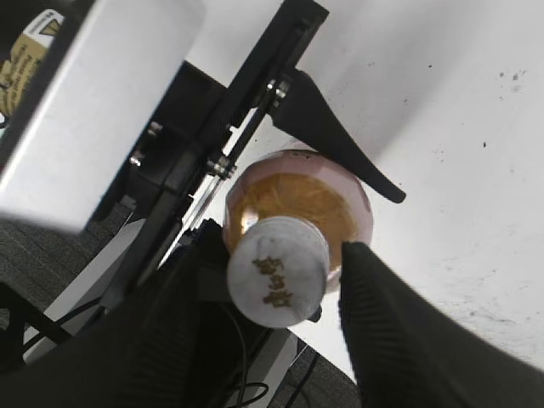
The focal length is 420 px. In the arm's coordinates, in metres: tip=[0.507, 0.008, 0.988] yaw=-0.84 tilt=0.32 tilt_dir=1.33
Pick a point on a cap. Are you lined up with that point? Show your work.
Cap: pixel (276, 270)
Where the gripper would land: (269, 275)
Offset right in the picture ≈ 0.003 m
Offset up in the picture ≈ 0.002 m
Picture right, in the arm's axes = (cos(yaw), sin(yaw)) = (cos(-0.84), sin(-0.84)) = (0.667, -0.745)
Picture up, in the arm's axes = (-sin(yaw), cos(yaw)) = (0.745, 0.667)
Move = offset right × picture right + offset up × picture up = 0.003 × (0.667, -0.745) + 0.002 × (0.745, 0.667) = (0.003, -0.001) m
New position = tip + move = (0.507, 0.008) + (0.003, -0.001) = (0.510, 0.007) m
Distance to move = √(0.003² + (-0.001)²) = 0.003 m
Lined up (within 0.02 m)? 0.003 < 0.02, so yes
